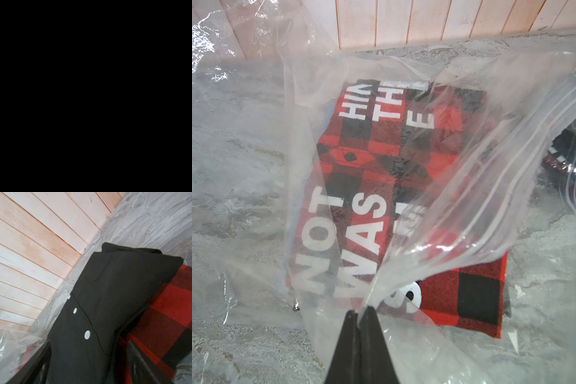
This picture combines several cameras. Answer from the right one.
Prompt: Distance from camera: which is greater, the point at <367, 29> or the point at <280, 335>?
Response: the point at <367, 29>

Prompt: Depth of the point at <550, 14> from the viewer? Round it. Spell it out.
Response: fifty centimetres

Prompt: Identify the one closer to the camera: the point at <547, 318> or the point at <234, 44>.
Response: the point at <547, 318>

Prompt: What distance separates the point at <489, 58> from the camera? Round it. Spell it out.
Response: forty-four centimetres

Prompt: Camera-to-point at <222, 251> range? Round it. Spell it out.
Response: twenty-five centimetres

Prompt: Distance from the point at <280, 335> to the point at <234, 44>? Round it. Spell it out.
Response: forty-eight centimetres

